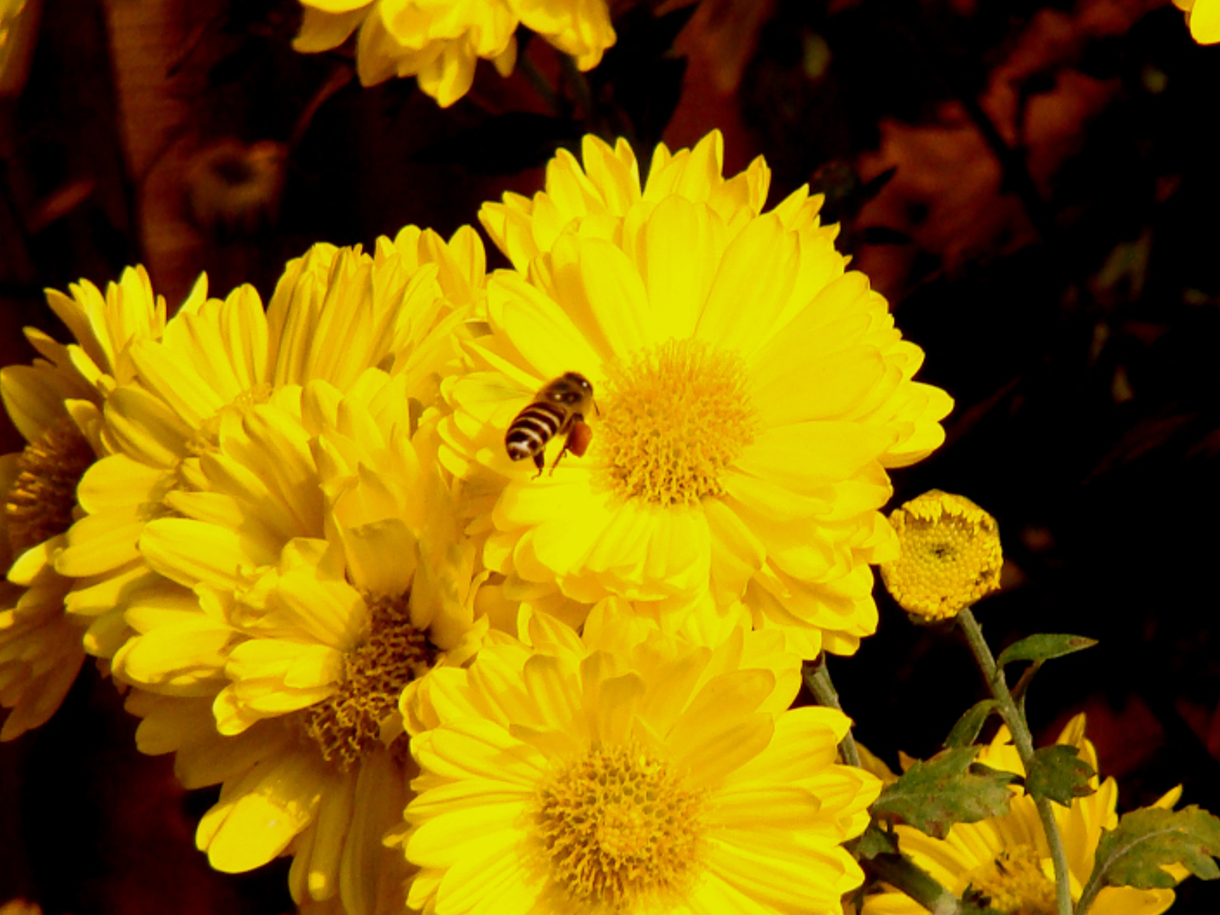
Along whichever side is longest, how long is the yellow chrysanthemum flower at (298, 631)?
48 millimeters.
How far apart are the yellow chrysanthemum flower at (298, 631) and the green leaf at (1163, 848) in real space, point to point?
97 millimeters.
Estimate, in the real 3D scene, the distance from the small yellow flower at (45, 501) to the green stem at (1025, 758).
113 millimeters.
